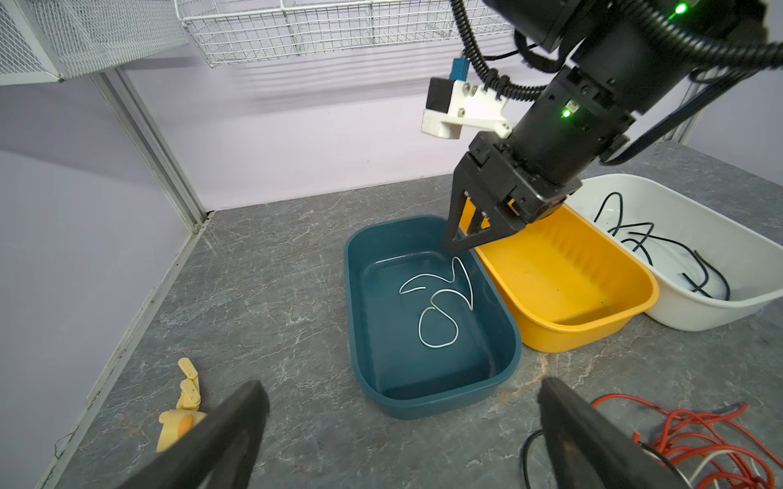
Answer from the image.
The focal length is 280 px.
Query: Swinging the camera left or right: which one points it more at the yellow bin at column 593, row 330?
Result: Right.
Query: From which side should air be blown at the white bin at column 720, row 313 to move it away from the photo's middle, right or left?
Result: Left.
